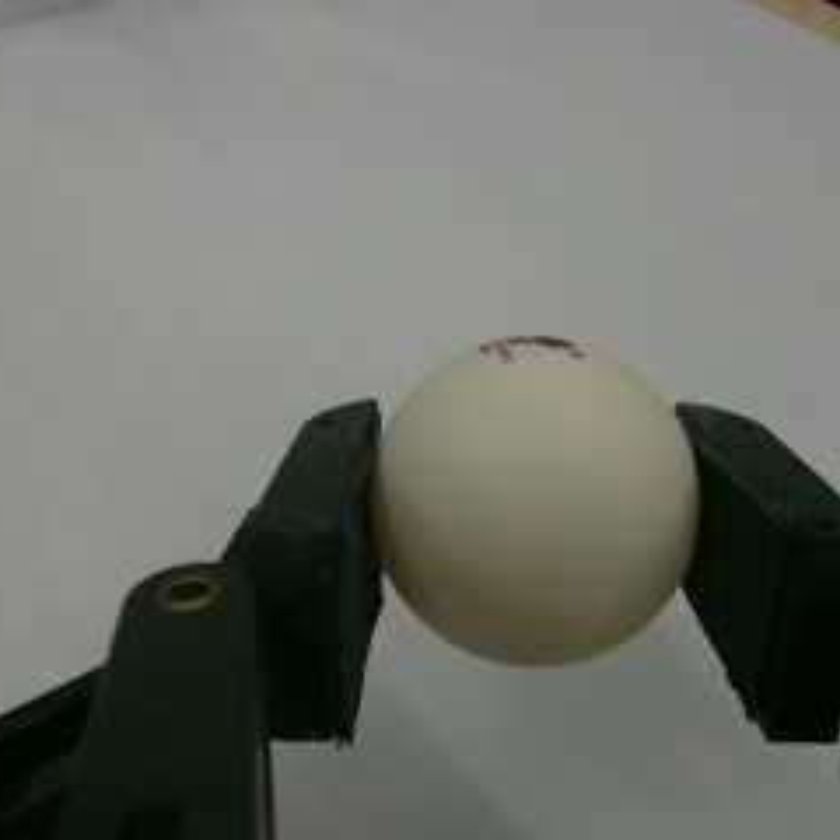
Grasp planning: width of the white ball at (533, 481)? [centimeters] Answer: About 3.6 cm, judging by the image.
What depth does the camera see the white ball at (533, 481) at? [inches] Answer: The camera is 3.0 in from the white ball at (533, 481).
